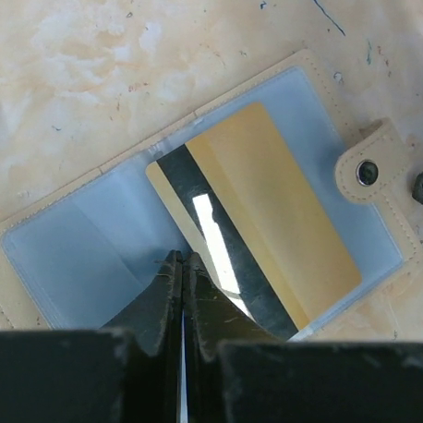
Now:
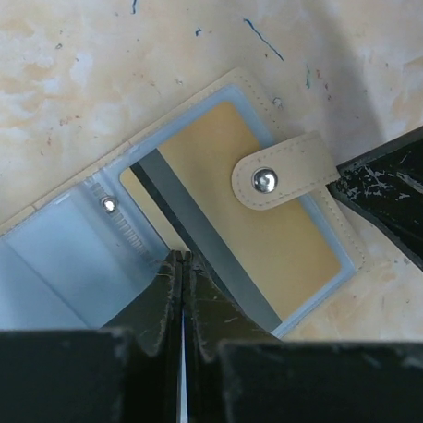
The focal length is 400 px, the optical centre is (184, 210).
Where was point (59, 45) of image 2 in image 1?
[130, 14]
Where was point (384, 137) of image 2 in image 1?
out of view
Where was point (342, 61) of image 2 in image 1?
[403, 38]
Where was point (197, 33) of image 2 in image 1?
[262, 6]
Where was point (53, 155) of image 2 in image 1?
[121, 120]
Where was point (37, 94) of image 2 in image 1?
[108, 61]
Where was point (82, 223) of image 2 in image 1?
[148, 187]
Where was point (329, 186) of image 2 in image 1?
moved
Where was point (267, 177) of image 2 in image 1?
moved
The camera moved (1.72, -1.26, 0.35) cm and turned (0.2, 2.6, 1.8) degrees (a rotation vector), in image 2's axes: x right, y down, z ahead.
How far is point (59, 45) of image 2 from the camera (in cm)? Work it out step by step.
Same point in image 1: (130, 14)
Lens distortion: small
Without the rotation = (130, 14) rotated by (-0.2, -2.6, -1.8) degrees = (105, 16)
Disparity in x = 105 − 59 = 46 px
Pixels from centre = 105 − 184 = -79 px
Depth = (focal length × move right − pixels from centre × move ahead) / disparity = (400 × 1.72 − (-79) × 0.35) / 46 = (688 − (-27.65)) / 46 = 715.65 / 46 = 15.6 cm
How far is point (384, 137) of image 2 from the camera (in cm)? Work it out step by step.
Same point in image 1: out of view, so can't triangulate
Depth by eye ≈ 18.4 cm
